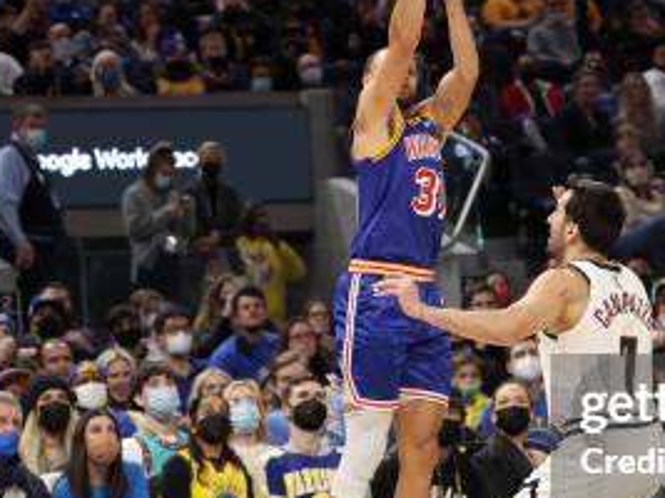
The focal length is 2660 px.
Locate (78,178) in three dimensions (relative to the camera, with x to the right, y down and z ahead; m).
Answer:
(-1.93, -0.54, 20.30)

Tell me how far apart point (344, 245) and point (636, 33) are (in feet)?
16.6

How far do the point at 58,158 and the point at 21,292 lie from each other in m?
2.15

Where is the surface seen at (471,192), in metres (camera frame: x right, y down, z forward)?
(1.05, -0.42, 19.98)

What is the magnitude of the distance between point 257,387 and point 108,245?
15.7 feet

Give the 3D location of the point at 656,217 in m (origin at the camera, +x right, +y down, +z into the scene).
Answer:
(2.34, -0.23, 19.22)

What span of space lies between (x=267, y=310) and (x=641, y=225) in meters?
3.01

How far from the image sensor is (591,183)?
10818 mm

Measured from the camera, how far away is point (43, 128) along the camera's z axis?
1987cm

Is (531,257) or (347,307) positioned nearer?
(347,307)

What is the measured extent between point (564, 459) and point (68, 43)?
1158cm

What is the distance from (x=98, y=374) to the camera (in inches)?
578

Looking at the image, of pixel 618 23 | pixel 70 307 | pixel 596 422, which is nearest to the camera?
pixel 596 422

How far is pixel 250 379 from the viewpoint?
1528 cm

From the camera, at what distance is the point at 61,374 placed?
14683mm

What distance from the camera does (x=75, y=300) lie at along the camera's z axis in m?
18.6

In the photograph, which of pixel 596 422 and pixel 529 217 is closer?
pixel 596 422

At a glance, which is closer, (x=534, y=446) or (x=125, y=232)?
(x=534, y=446)

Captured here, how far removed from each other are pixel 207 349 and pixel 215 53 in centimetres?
562

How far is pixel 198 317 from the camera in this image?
57.3 feet

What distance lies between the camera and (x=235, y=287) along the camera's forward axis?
16.7 m

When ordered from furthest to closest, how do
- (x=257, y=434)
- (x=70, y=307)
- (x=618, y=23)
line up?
(x=618, y=23) → (x=70, y=307) → (x=257, y=434)

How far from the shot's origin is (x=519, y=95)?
21.8 metres
